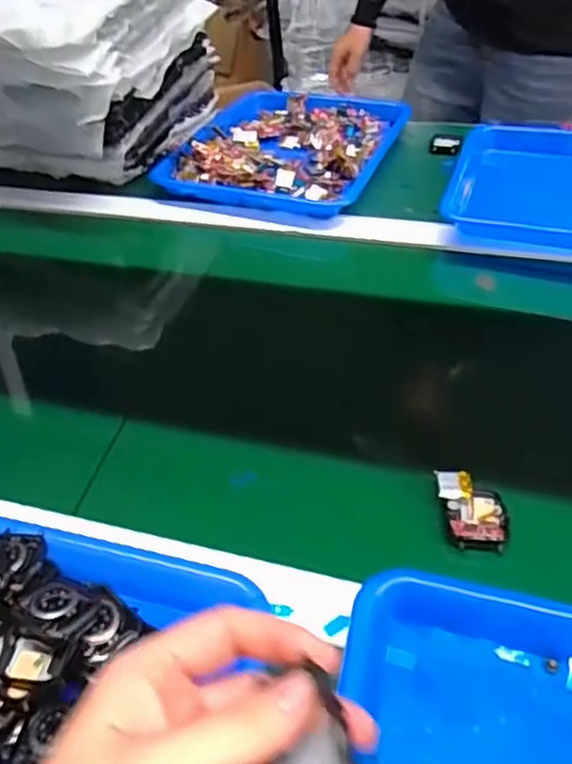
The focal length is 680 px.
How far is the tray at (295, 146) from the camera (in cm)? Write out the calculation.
Endpoints: (149, 176), (408, 109)
Physical span ≈ 35.1 cm
Apparent span = √((408 - 149)² + (176 - 109)²) = 268 px
Depth = focal length · physical span / apparent span = 680 · 35.1 / 268 = 89.1 cm
